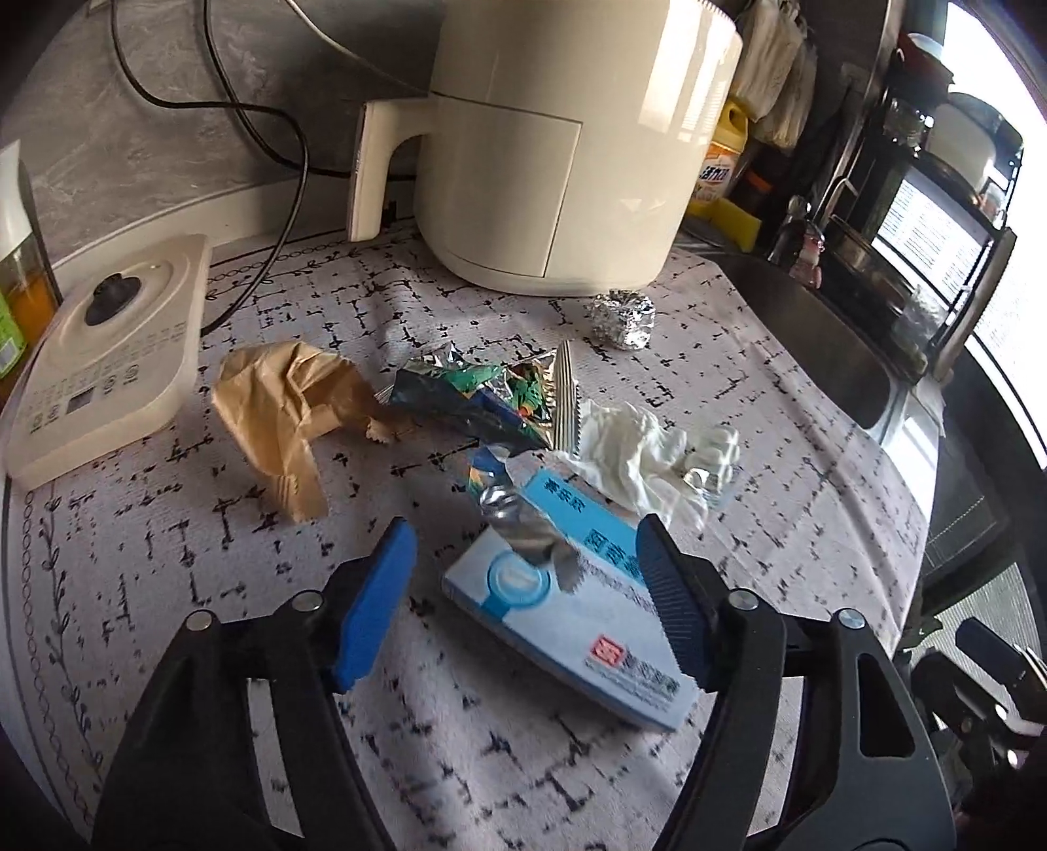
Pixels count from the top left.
Query: Please tell me whether the crumpled brown paper or the cream appliance is farther from the camera.
Result: The cream appliance.
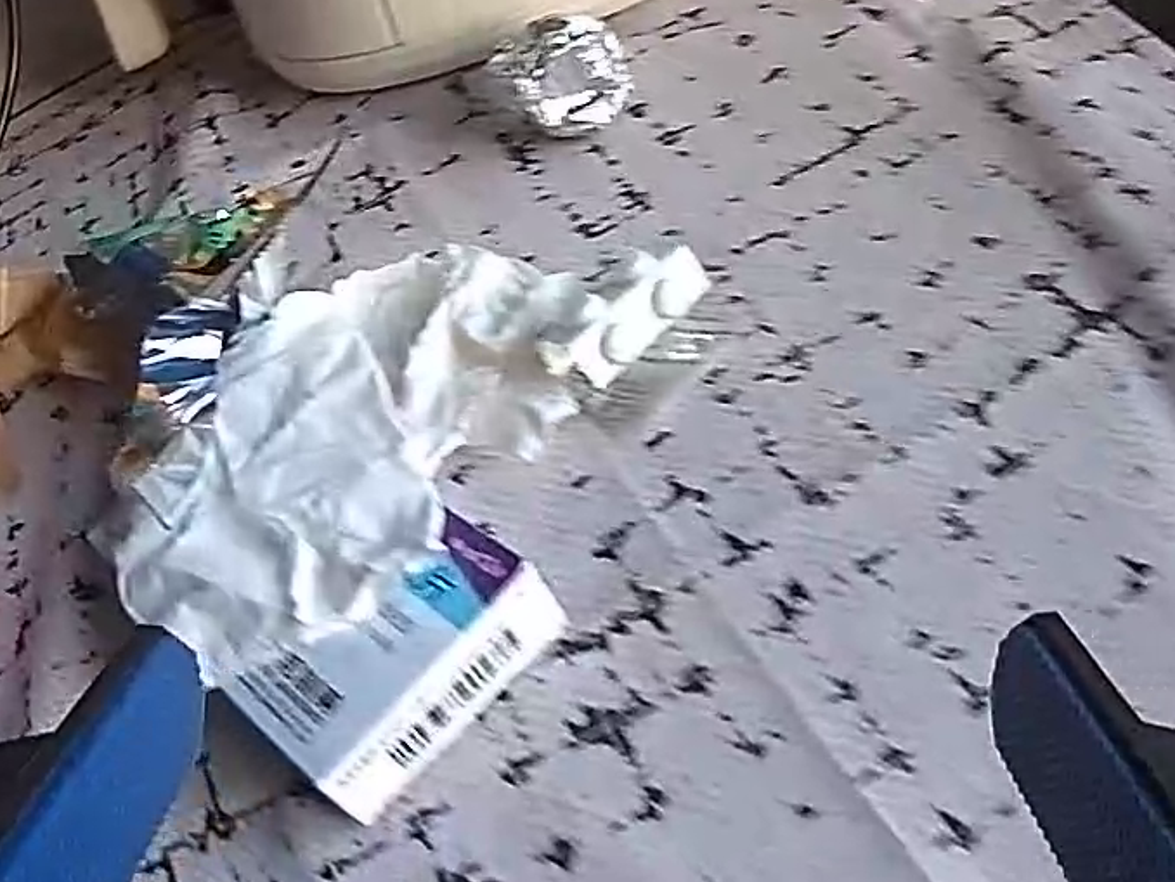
Query: Please tell me whether the crumpled white tissue or the foil ball is farther from the camera.
Result: The foil ball.
